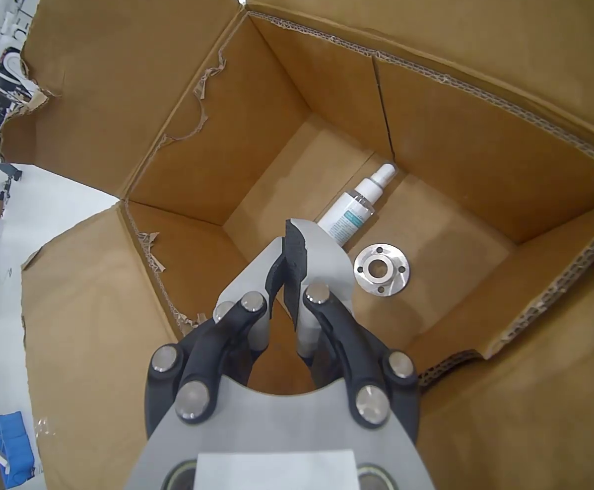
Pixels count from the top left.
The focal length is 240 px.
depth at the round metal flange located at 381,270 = 0.258 m
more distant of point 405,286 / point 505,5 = point 405,286
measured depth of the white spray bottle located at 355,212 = 0.250 m
